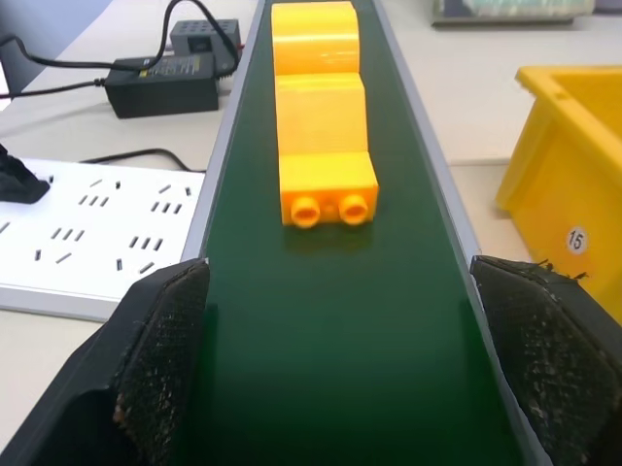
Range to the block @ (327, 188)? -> Its depth is about 120 mm.
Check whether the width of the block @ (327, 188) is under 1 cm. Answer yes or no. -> No.
